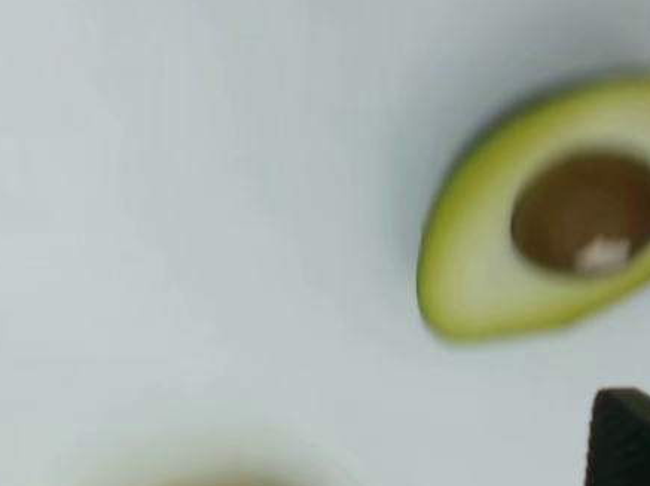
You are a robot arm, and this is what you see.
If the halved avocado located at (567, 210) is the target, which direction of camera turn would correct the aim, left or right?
right
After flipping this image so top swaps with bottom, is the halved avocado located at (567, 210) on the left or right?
right
